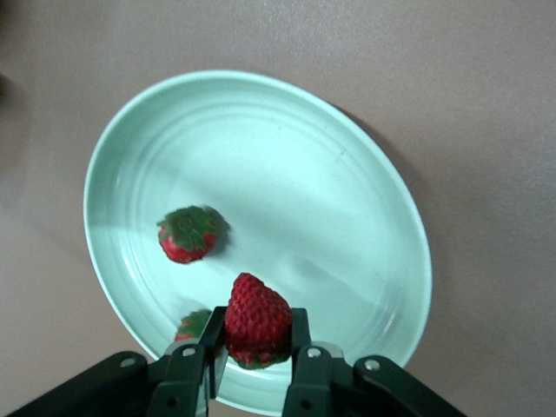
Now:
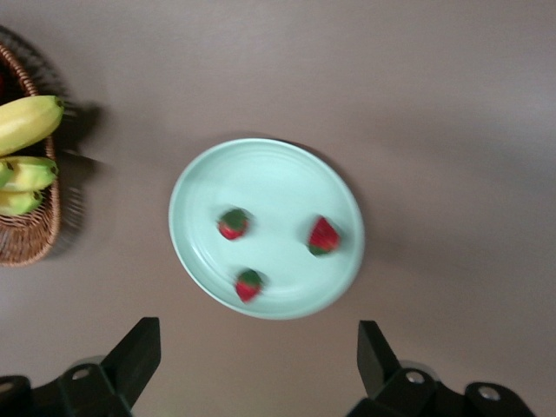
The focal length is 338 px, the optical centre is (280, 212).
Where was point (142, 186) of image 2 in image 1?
[61, 138]
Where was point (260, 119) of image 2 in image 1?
[269, 44]
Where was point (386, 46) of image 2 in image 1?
out of view
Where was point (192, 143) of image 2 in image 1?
[142, 76]
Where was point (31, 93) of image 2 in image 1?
out of view
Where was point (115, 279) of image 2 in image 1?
[22, 272]
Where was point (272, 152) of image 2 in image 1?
[280, 114]
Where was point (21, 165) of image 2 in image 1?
out of view
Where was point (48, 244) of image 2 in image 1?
out of view
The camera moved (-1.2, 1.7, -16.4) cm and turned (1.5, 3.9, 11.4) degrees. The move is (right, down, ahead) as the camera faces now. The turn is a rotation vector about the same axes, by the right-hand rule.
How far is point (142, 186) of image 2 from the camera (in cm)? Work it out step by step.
Match in image 1: (61, 138)
Lens distortion: small
Without the rotation = (61, 138) rotated by (-1.5, -3.9, -11.4) degrees = (18, 193)
Parallax in x = 18 - 142 = -124 px
Pixels from centre = 18 - 280 = -262 px
Depth = (focal length · move right - pixels from centre · move ahead) / parallax = (338 · (-1.2) - (-262) · (-16.4)) / (-124) = (-405.6 - 4296.8) / (-124) = -4702.4 / (-124) = 37.9 cm
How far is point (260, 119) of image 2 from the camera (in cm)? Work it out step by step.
Match in image 1: (269, 44)
Lens distortion: small
Without the rotation = (269, 44) rotated by (-1.5, -3.9, -11.4) degrees = (214, 61)
Parallax in y = 61 - 119 = -58 px
Pixels from centre = 61 - 212 = -151 px
Depth = (focal length · move down - pixels from centre · move ahead) / parallax = (338 · 1.7 - (-151) · (-16.4)) / (-58) = (574.6 - 2476.4) / (-58) = -1901.8 / (-58) = 32.8 cm
